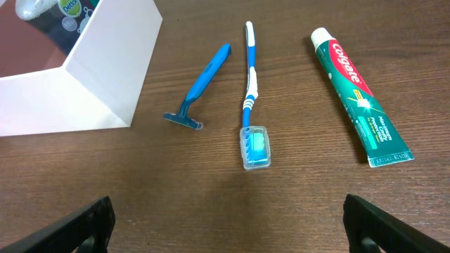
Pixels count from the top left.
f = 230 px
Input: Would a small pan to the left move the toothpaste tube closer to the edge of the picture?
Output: Yes.
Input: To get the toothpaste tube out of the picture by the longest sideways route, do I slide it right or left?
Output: Left.
